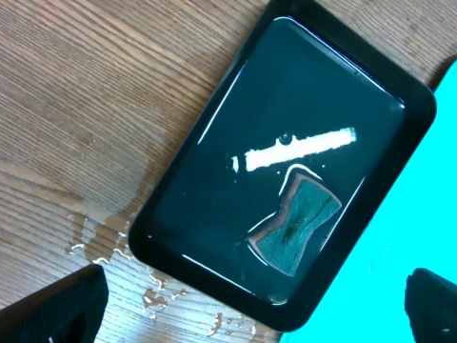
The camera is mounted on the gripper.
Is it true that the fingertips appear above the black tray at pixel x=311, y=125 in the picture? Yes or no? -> No.
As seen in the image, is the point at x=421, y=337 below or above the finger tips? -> Below.
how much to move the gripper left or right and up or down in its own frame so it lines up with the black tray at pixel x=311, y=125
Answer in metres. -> 0.055 meters right and 0.022 meters down.
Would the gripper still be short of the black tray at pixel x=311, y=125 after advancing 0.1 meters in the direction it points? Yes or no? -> Yes.
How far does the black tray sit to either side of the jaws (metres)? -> 0.055 meters right.
